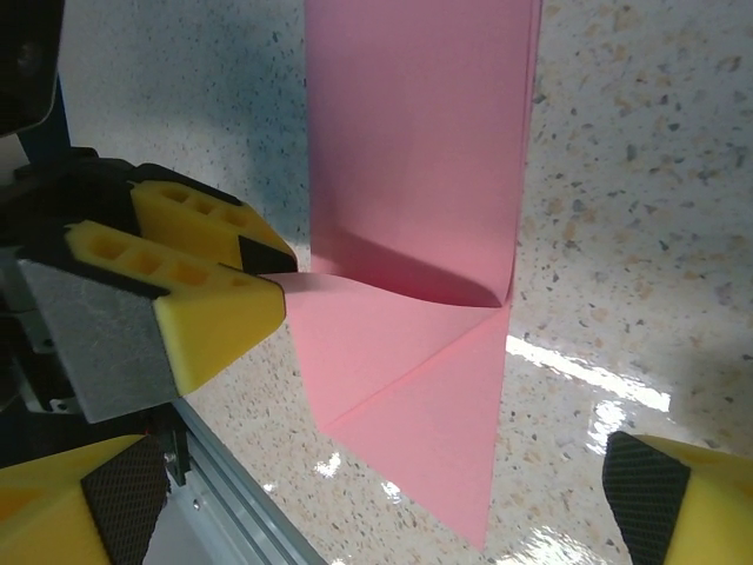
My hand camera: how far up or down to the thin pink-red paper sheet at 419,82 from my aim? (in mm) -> up by 66
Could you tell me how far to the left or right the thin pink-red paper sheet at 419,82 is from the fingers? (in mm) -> right by 11
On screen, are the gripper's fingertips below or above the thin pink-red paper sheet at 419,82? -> below
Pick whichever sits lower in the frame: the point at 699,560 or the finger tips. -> the point at 699,560
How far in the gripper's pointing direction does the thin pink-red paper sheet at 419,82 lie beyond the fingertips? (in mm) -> 83
